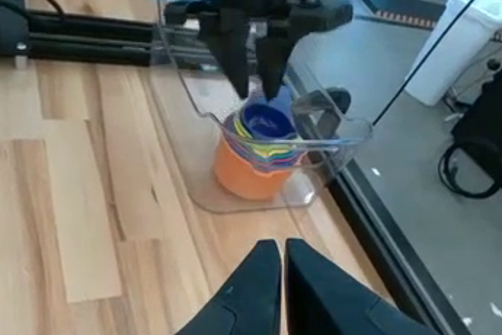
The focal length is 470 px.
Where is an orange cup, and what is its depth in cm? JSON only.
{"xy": [255, 185], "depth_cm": 46.3}
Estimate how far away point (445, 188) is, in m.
2.227
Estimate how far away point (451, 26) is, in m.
2.525
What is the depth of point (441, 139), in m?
2.562
